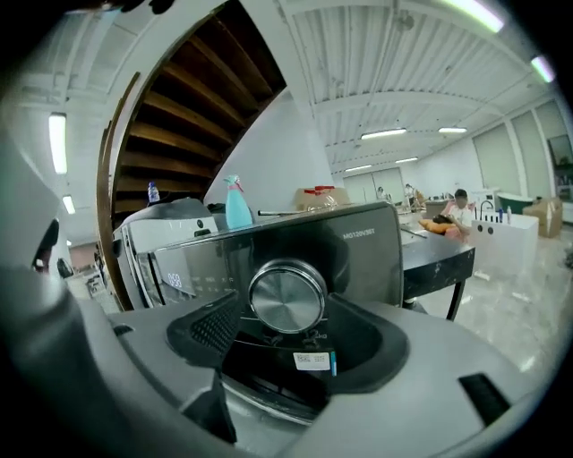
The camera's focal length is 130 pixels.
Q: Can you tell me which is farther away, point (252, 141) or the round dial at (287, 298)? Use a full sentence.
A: From the camera's viewpoint, the farther of point (252, 141) and the round dial at (287, 298) is point (252, 141).
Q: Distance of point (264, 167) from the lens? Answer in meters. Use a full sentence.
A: The camera is separated from point (264, 167) by 1.63 metres.
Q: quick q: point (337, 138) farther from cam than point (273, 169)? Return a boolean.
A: true
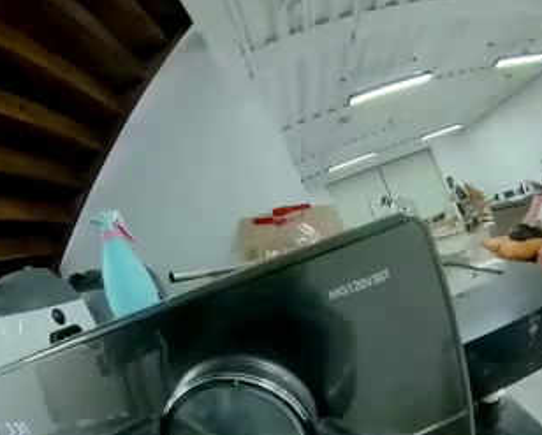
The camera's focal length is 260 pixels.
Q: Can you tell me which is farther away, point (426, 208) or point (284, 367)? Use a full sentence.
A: From the camera's viewpoint, the farther of point (426, 208) and point (284, 367) is point (426, 208).
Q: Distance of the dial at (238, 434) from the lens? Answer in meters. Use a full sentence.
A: The camera is separated from the dial at (238, 434) by 0.07 metres.
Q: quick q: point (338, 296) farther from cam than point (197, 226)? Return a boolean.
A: false
